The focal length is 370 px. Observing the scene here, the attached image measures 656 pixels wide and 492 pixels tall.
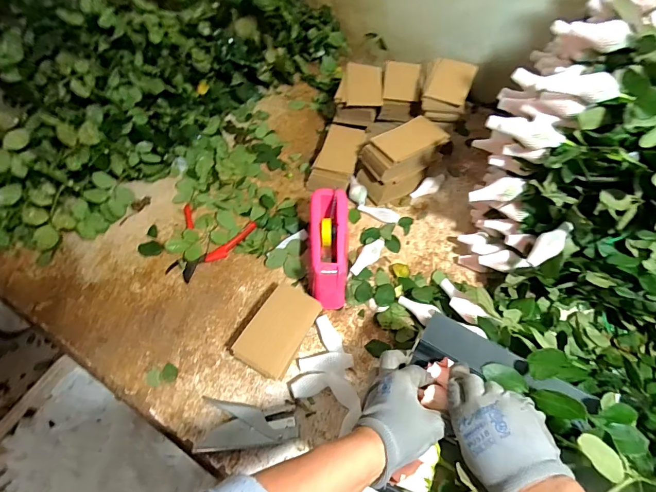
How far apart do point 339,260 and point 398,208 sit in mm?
225

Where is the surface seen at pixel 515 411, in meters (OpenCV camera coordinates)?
(0.185, 0.163, 0.363)

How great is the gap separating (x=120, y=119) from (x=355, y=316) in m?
0.642

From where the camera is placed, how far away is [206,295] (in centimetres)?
67.8

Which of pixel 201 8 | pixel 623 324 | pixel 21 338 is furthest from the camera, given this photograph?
pixel 21 338

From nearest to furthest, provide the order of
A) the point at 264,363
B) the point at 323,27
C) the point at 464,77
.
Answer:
the point at 264,363
the point at 464,77
the point at 323,27

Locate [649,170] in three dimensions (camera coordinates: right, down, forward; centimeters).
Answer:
(42.1, -9.9, 48.4)

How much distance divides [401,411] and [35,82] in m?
0.949

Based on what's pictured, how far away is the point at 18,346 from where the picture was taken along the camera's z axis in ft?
4.020

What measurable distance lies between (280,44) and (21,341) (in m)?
1.270

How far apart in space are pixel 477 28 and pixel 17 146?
102.5 centimetres

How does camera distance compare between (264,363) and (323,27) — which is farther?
(323,27)

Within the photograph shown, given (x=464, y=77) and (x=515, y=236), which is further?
(x=464, y=77)

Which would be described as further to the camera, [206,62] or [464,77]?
[206,62]

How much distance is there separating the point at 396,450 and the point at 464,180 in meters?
0.645

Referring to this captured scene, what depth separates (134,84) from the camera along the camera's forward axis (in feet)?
2.565

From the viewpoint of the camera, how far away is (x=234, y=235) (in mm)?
750

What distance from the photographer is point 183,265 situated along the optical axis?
705 millimetres

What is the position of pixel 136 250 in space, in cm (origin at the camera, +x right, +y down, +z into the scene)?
(-37.8, 0.9, 72.8)

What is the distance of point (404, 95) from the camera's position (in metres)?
0.831

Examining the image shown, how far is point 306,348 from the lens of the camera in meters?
0.632

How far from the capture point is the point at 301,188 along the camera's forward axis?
32.41 inches

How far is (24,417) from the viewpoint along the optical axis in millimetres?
949
